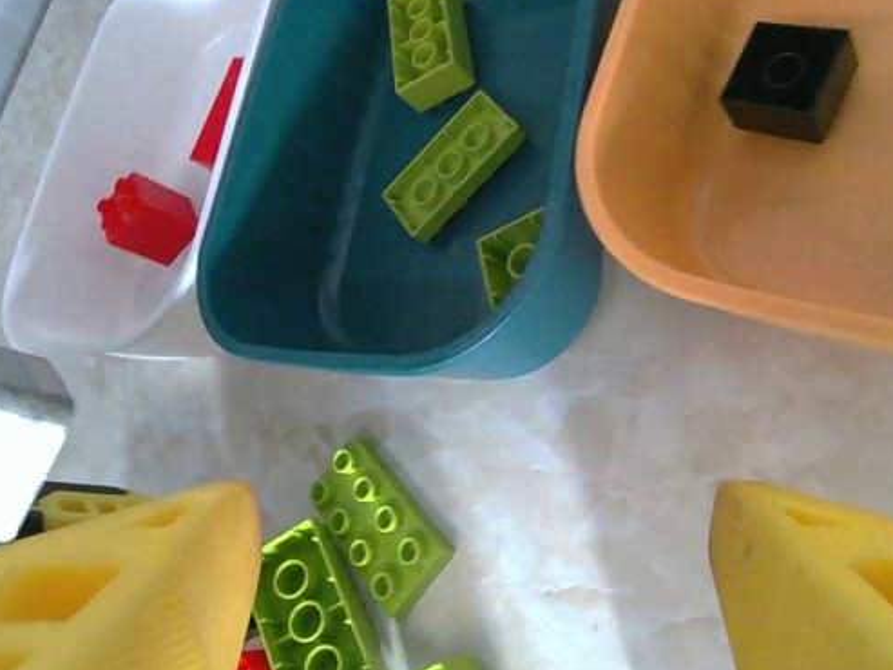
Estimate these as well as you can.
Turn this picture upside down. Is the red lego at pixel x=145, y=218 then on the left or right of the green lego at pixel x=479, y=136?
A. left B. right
B
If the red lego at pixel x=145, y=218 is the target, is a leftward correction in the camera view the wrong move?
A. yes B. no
B
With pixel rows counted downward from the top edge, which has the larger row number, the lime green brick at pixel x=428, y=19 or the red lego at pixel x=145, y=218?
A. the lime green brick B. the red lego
B
